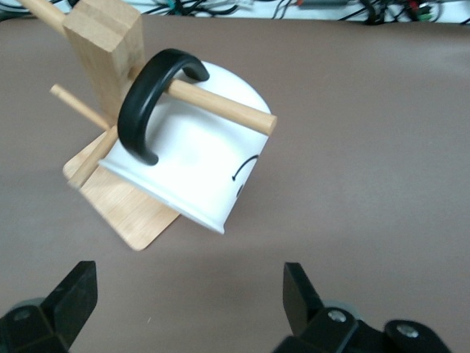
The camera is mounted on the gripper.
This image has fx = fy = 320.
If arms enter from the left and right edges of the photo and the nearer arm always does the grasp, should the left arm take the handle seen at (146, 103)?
Yes.
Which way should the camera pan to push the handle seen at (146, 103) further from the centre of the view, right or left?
Right.
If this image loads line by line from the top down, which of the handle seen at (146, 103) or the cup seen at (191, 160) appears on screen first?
The handle.
